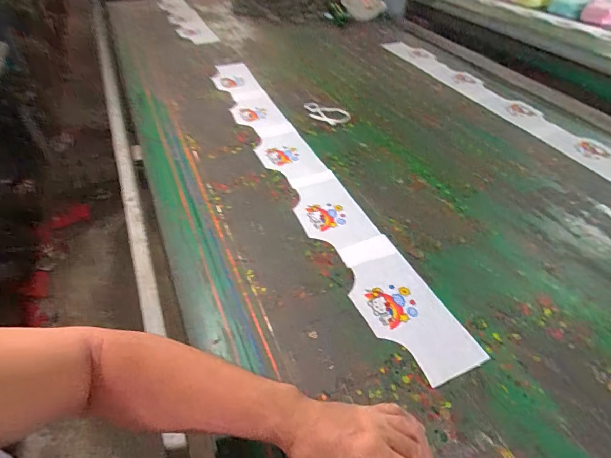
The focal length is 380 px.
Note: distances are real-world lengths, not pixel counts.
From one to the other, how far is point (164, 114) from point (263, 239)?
55.9cm

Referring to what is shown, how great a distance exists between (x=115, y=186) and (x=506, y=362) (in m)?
2.113

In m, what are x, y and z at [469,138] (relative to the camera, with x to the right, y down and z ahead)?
(0.424, -0.235, 0.979)

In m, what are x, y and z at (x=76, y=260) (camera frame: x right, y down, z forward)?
(-1.177, 0.162, 1.942)

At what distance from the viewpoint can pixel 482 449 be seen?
47.3 cm

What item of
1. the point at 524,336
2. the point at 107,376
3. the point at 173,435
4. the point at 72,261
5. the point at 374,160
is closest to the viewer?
the point at 107,376

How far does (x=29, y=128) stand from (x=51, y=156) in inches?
8.66

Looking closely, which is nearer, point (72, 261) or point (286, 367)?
point (286, 367)

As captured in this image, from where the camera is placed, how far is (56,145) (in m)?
2.352

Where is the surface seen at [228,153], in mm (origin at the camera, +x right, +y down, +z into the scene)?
(-195, -190, 954)

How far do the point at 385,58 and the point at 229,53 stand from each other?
1.856ft

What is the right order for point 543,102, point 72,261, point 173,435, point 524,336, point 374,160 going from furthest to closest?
point 72,261 > point 543,102 > point 374,160 > point 524,336 > point 173,435

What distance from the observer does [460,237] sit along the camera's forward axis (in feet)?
2.421

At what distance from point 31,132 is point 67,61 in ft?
1.616

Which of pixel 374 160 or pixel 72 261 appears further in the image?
pixel 72 261

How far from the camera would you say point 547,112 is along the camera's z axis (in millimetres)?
1080

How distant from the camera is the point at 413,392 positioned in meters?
0.526

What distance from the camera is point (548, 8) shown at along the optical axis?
72.27 inches

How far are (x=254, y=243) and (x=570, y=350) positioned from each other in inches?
21.27

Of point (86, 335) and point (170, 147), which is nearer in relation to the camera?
point (86, 335)

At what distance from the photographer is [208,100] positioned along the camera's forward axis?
118.1cm

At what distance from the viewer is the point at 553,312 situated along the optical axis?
2.029 ft

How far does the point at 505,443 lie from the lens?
479mm
